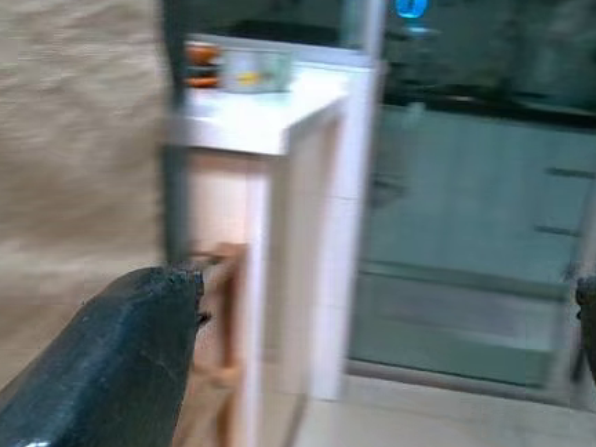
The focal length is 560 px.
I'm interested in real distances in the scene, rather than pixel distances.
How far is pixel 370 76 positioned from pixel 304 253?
15.13 inches

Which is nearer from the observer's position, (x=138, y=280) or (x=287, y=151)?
(x=138, y=280)

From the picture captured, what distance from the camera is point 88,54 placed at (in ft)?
1.244

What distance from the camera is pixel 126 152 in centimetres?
44.2

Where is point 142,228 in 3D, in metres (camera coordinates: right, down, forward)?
(-0.131, 0.004, 0.484)

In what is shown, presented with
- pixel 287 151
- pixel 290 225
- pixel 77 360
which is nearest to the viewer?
pixel 77 360

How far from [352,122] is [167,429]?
1.067 metres

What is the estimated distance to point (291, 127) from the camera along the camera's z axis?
727 millimetres

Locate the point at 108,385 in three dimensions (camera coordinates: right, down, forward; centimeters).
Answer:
(-2.2, 1.9, 6.7)

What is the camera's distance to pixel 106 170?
41.7 centimetres

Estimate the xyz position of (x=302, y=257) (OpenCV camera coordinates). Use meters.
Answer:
(0.011, 0.061, 1.004)

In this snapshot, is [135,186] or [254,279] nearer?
[135,186]

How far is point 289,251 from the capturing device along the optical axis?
893mm

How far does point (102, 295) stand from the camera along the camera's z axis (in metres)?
0.086

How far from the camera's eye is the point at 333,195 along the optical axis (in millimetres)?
1167

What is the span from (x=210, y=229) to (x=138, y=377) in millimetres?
676

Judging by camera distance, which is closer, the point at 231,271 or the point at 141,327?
the point at 141,327

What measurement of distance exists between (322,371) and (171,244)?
83.5 centimetres

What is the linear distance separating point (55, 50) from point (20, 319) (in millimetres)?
162

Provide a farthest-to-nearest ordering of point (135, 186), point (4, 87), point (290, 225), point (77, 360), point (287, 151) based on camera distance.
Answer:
point (290, 225), point (287, 151), point (135, 186), point (4, 87), point (77, 360)

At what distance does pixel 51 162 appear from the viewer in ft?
1.166

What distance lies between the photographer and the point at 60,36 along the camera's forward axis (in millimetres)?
351

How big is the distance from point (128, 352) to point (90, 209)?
1.165 feet
